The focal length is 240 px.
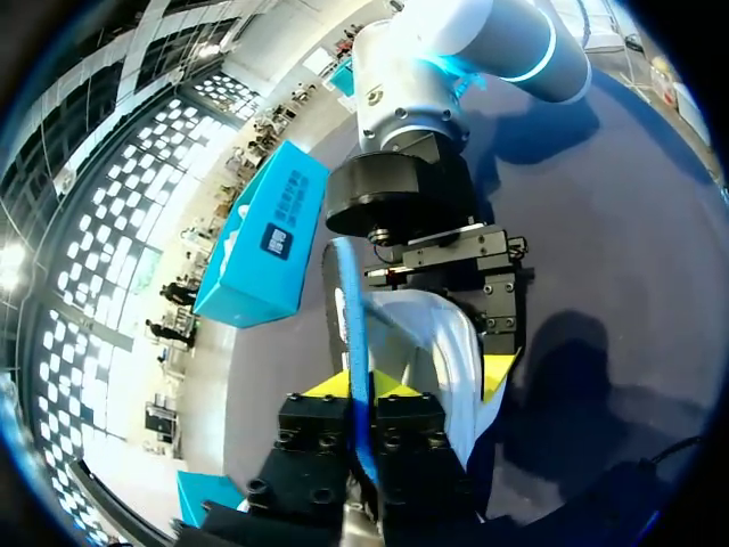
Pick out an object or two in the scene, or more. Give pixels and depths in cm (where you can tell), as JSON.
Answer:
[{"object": "white shoe", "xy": [444, 343], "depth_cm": 12.9}, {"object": "blue insole", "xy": [347, 296]}]

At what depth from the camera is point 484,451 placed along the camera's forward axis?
0.434 feet

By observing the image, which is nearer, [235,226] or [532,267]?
[532,267]

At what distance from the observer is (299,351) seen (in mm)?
348

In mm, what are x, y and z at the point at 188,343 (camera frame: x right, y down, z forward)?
(-4890, 1806, 5306)

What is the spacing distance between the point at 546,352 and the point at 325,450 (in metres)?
0.163

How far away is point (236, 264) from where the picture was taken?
0.327 m

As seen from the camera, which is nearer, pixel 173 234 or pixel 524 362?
pixel 524 362

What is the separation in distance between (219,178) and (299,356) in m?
8.943

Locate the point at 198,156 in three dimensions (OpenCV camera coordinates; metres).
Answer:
(-5.721, -4.276, 6.167)

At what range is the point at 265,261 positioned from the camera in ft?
1.208

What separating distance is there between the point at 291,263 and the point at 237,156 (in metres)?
9.052

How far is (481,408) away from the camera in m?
0.125

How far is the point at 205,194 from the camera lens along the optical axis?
662.4 cm

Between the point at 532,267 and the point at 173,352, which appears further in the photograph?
the point at 173,352

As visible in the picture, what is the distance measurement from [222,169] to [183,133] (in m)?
2.231

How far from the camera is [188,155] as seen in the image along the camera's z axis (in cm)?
589.8

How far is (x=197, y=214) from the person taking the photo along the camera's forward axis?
21.469ft
